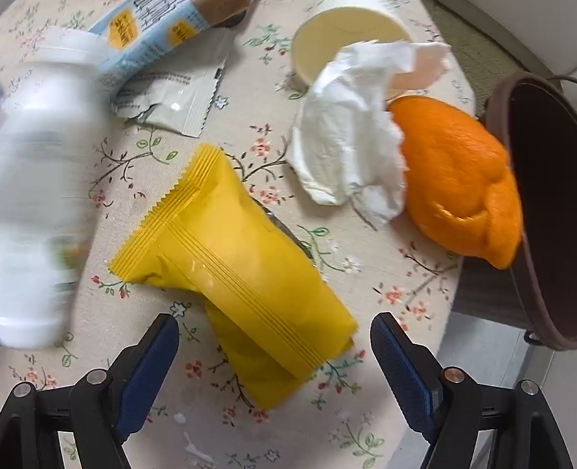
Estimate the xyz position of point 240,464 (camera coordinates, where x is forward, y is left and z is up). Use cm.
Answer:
(13.3, 2.7, -13.8)

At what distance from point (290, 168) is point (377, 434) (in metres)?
0.17

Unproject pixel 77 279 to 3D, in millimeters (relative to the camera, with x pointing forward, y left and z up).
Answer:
(137, 124, -26)

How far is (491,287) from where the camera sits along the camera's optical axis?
0.18 metres

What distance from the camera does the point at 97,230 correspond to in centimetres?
14.3

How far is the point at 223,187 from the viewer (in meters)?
0.12

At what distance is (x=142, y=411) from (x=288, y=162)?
5.49 inches

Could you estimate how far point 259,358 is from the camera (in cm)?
11.6

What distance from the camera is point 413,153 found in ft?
0.41

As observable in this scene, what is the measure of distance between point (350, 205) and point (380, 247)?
0.097 ft

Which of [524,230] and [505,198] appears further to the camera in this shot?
[524,230]

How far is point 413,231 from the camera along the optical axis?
0.538 feet

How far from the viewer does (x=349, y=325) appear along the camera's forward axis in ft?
0.40

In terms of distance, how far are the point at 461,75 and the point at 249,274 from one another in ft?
0.80

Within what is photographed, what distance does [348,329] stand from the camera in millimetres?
122

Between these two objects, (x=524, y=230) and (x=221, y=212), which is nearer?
(x=221, y=212)

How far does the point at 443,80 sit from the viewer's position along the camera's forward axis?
0.19m

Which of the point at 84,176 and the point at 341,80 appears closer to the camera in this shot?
the point at 341,80

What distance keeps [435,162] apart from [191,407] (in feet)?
0.58

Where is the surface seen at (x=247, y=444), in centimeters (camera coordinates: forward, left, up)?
(13.6, 2.3, -12.2)
